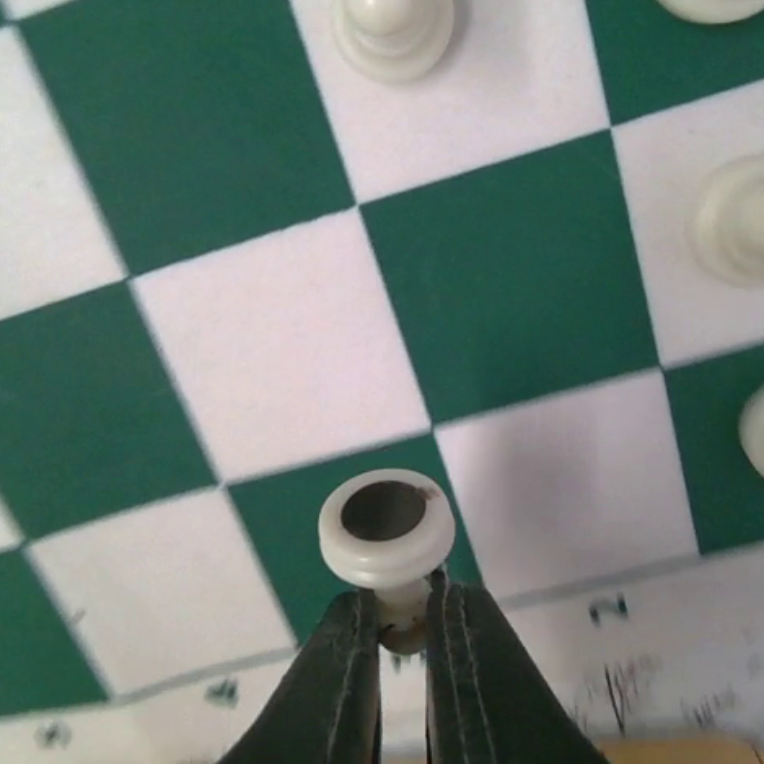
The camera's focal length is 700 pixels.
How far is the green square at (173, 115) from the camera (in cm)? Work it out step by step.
Real size ~ 3.5 cm
Endpoints: (75, 149), (308, 70)
Size in the image = sqrt((308 - 75)**2 + (149 - 70)**2) = 246 px
Depth = focal length * real size / size in the image = 700 * 3.5 / 246 = 10.0 cm
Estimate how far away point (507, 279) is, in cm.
10.5
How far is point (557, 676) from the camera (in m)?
0.131
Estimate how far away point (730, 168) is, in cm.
9.7
